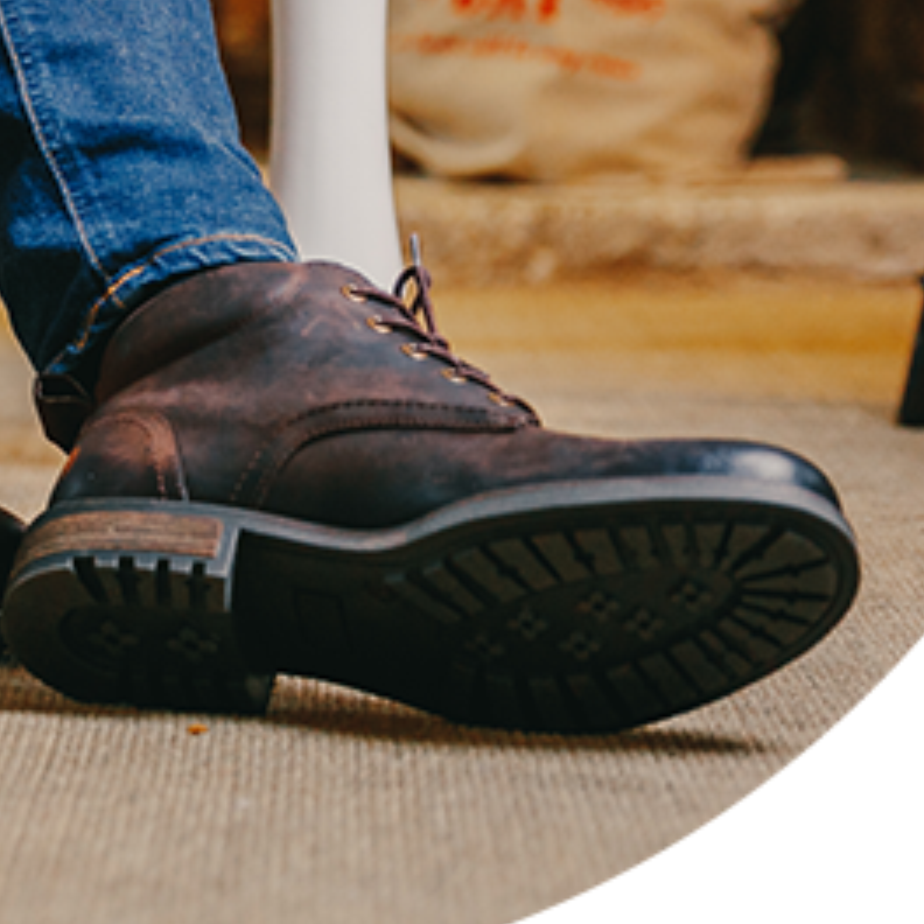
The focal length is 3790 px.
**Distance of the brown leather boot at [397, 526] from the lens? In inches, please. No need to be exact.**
About 51 inches.

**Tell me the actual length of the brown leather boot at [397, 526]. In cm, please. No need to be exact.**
About 27 centimeters.

